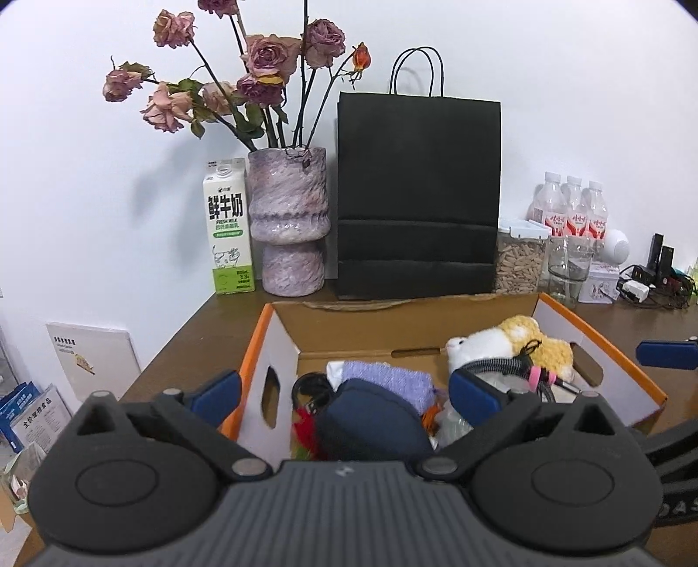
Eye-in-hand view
Euclidean distance the surface at [265, 546] to the surface at [252, 118] (centimetres): 52.7
relative depth the surface at [408, 107] wrt the surface at [265, 546] (centimetres): 38.7
shallower of the surface at [489, 343] and the surface at [551, 233]: surface at [489, 343]
